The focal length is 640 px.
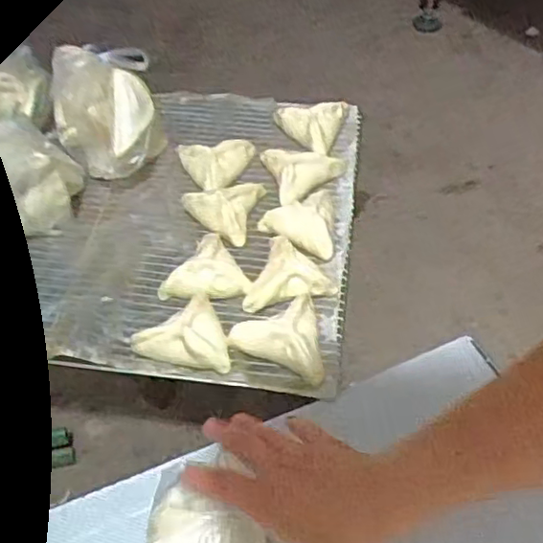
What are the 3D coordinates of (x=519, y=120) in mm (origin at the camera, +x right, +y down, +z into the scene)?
(569, -347, 1465)

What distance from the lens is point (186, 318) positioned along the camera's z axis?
0.672 m

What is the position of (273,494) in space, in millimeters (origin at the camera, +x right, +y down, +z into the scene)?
(1, 142, 405)

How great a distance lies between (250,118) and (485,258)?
1.740 feet

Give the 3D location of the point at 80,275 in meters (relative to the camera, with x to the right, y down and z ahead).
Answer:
(-0.235, 0.005, 0.795)

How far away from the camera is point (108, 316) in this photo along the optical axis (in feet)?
2.386

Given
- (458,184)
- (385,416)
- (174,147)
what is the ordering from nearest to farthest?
1. (385,416)
2. (174,147)
3. (458,184)

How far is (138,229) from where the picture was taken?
83.8 centimetres

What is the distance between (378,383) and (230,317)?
18.8 cm

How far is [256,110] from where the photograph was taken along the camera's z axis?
3.335ft

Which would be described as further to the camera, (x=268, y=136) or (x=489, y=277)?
(x=489, y=277)

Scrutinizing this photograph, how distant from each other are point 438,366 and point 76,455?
567mm

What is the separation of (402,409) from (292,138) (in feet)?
1.545

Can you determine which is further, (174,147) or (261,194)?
(174,147)

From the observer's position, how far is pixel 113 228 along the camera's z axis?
84.3 cm

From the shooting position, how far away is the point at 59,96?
2.974 feet

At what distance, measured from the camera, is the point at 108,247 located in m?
0.820

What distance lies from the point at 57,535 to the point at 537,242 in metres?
1.006

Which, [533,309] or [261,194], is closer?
[261,194]

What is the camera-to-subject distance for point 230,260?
0.751m

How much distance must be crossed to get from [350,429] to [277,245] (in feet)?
0.769

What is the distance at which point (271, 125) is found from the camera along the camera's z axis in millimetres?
981

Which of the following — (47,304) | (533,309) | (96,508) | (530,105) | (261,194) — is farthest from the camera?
(530,105)
